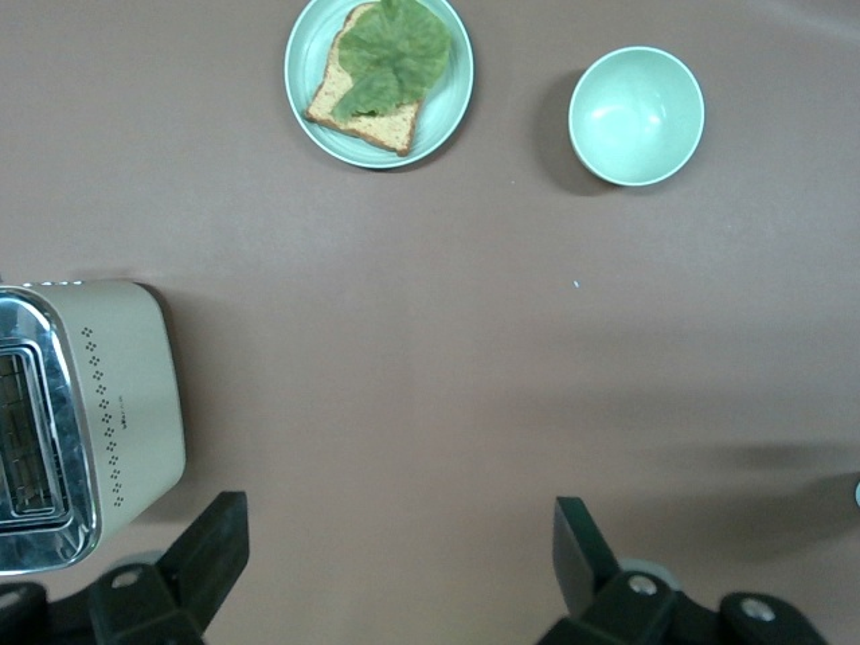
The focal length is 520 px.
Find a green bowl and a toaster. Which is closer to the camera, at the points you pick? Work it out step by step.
Green bowl: at (634, 116), depth ≈ 56.1 cm
Toaster: at (96, 418), depth ≈ 45.7 cm
Depths: 45.7 < 56.1
Closer: toaster
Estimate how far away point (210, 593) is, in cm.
12.6
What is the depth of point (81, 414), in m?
0.441
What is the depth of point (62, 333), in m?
0.436
